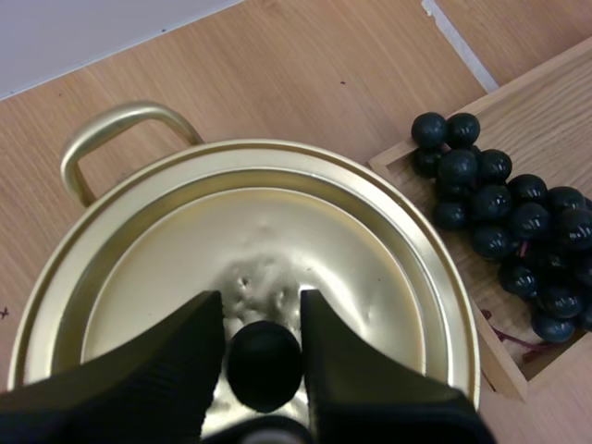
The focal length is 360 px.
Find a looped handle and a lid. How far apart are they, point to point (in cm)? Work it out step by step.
Looped handle: at (109, 124), depth ≈ 12.8 cm
Lid: at (257, 221), depth ≈ 14.7 cm
Difference across the image ≈ 6.2 cm
Depth difference = 14.7 - 12.8 = 1.9 cm
Distance = √(difference across the image² + depth difference²) = √(6.2² + 1.9²) = 6.5 cm
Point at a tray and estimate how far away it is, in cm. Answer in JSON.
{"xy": [535, 119], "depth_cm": 25.5}
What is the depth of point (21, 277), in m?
0.196
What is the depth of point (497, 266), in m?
0.226
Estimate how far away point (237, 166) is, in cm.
14.7
